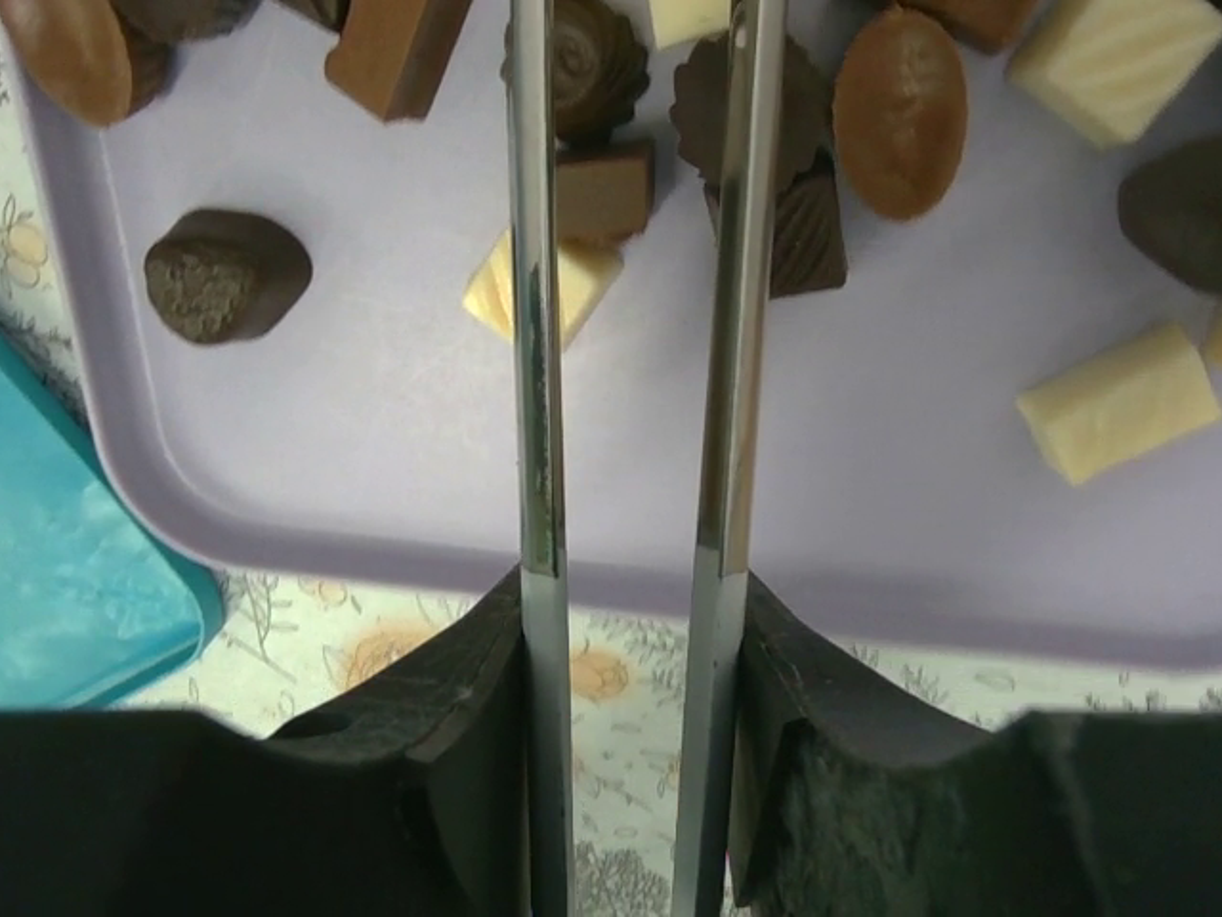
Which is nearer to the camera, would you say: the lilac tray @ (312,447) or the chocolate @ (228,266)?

The chocolate

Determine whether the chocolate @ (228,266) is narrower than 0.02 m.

No

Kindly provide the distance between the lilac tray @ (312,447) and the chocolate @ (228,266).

5.2 cm

